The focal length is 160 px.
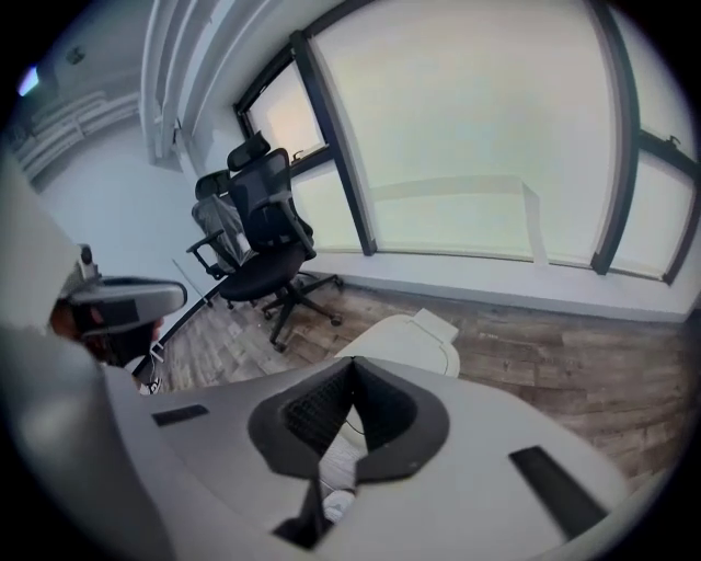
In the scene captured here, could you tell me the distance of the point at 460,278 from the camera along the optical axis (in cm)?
83.8

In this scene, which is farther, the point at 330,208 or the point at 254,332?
the point at 330,208

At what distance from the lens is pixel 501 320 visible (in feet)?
2.123

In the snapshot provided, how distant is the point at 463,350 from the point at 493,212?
0.774 m

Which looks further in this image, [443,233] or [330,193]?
[330,193]

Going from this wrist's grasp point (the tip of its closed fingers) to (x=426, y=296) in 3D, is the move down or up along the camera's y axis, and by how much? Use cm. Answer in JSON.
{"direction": "down", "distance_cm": 7.1}

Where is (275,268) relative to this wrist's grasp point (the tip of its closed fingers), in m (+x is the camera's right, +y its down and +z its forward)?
(-0.359, -0.084, 0.630)

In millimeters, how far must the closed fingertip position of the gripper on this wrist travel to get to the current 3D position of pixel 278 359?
996

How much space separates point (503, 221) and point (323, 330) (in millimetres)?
1257

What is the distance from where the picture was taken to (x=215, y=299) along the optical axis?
6.179 ft

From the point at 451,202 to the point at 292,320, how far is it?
1.294 meters

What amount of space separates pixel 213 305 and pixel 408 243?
2.403 meters

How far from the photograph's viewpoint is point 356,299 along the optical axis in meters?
1.100

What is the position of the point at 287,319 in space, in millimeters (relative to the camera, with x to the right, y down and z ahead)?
(-480, 321, 1144)

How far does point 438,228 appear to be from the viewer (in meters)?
0.998

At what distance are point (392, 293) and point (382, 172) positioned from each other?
0.784m

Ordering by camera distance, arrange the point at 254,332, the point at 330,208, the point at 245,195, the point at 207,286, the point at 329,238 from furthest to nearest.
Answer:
the point at 207,286, the point at 329,238, the point at 330,208, the point at 254,332, the point at 245,195

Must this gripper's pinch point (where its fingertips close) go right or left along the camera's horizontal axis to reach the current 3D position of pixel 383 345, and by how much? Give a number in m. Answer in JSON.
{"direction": "right", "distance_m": 0.075}

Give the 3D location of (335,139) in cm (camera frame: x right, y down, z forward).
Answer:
(-10.8, -84.1, 85.2)

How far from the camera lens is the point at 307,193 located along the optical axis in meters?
1.355

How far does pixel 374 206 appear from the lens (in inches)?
45.17

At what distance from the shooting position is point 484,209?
0.769 m

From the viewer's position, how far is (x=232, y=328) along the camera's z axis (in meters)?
1.260

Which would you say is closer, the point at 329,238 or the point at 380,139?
the point at 380,139

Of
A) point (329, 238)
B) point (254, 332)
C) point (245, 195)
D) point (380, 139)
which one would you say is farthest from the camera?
point (329, 238)

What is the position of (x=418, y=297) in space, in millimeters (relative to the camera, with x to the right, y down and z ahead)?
(394, 131, 946)

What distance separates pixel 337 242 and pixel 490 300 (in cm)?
128.6
